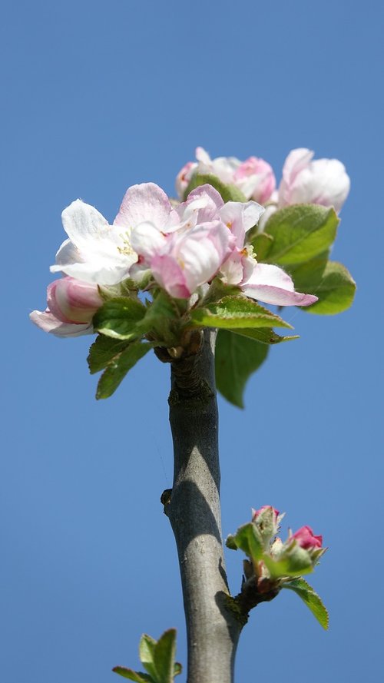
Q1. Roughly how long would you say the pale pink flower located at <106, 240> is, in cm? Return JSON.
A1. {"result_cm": 4.3}

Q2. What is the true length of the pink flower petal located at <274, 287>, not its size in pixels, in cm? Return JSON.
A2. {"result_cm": 2.2}

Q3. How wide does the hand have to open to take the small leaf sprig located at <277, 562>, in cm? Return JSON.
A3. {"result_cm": 3.1}

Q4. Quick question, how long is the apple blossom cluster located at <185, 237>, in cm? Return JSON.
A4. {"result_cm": 10.7}

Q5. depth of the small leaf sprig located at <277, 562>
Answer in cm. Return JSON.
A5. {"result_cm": 35.1}

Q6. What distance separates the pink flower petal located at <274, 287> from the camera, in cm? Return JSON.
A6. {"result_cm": 38.0}

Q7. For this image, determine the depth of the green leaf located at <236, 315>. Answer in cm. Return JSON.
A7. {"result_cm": 36.6}

